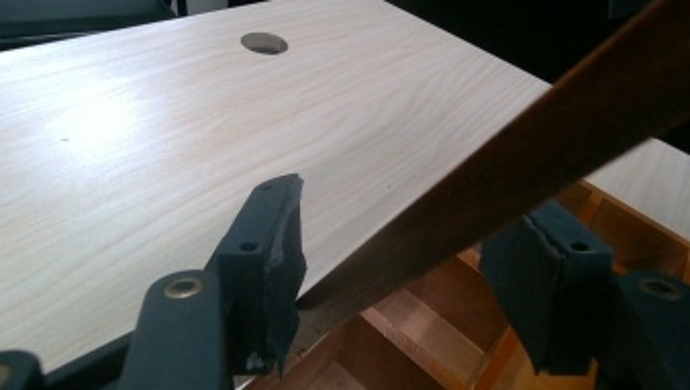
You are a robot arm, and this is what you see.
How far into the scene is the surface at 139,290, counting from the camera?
23.6 cm.
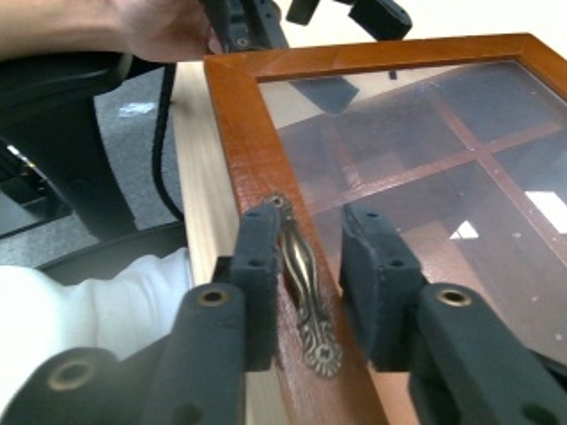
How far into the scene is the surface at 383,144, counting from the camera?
18.9 cm.
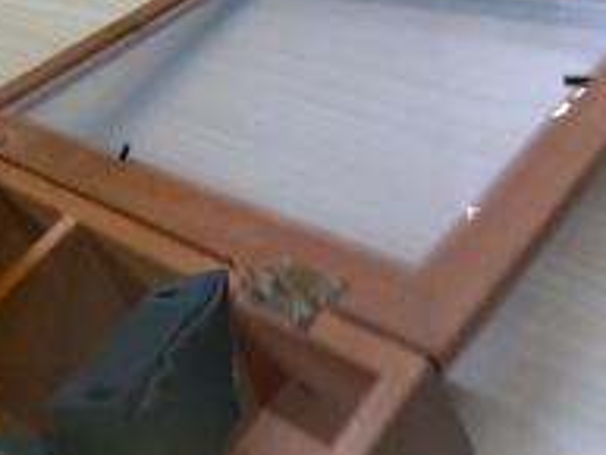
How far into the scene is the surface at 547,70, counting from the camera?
25.8 cm.
